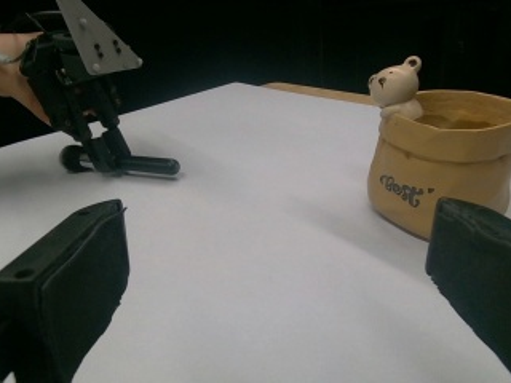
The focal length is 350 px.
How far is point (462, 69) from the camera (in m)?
1.425
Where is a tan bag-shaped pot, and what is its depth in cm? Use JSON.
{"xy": [446, 153], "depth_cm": 18.7}
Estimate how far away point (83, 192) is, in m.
0.354
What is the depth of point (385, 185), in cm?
22.9
